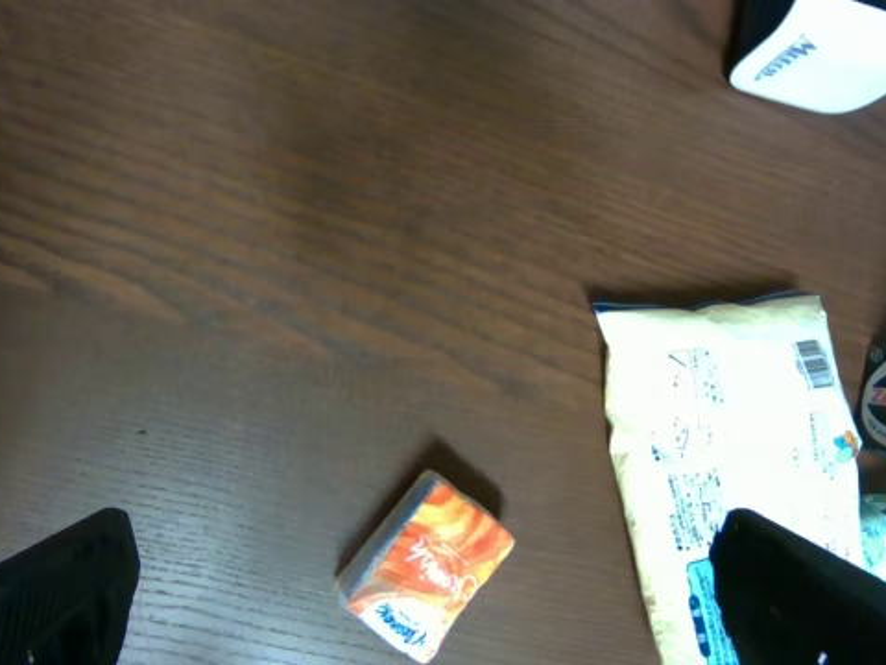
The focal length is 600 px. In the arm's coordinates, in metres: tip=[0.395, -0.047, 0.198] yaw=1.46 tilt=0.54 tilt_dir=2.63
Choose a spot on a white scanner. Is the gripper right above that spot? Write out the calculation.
White scanner: at (827, 52)
Spot straight below the gripper: (324, 417)
Offset right in the image ≈ 0.246 m
Offset up in the image ≈ 0.185 m
Image right, in the arm's axes = (cos(yaw), sin(yaw)) = (cos(1.46), sin(1.46)) = (0.111, 0.994)
Image up, in the arm's axes = (-sin(yaw), cos(yaw)) = (-0.994, 0.111)
Move = offset right × image right + offset up × image up = 0.246 × (0.111, 0.994) + 0.185 × (-0.994, 0.111) = (-0.157, 0.265) m
New position = tip + move = (0.395, -0.047) + (-0.157, 0.265) = (0.238, 0.218) m
Length of the move = √((-0.157)² + 0.265²) = 0.308 m
Lined up (within 0.02 m)? 0.308 ≥ 0.02, so no
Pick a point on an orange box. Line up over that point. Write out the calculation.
Orange box: at (438, 547)
Spot straight below the gripper: (324, 417)
Offset right in the image ≈ 0.051 m
Offset up in the image ≈ -0.058 m
Image right, in the arm's axes = (cos(yaw), sin(yaw)) = (cos(1.46), sin(1.46)) = (0.111, 0.994)
Image up, in the arm's axes = (-sin(yaw), cos(yaw)) = (-0.994, 0.111)
Move = offset right × image right + offset up × image up = 0.051 × (0.111, 0.994) + (-0.058) × (-0.994, 0.111) = (0.063, 0.044) m
New position = tip + move = (0.395, -0.047) + (0.063, 0.044) = (0.458, -0.003) m
Length of the move = √(0.063² + 0.044²) = 0.077 m
Lined up already (within 0.02 m)? 0.077 ≥ 0.02, so no
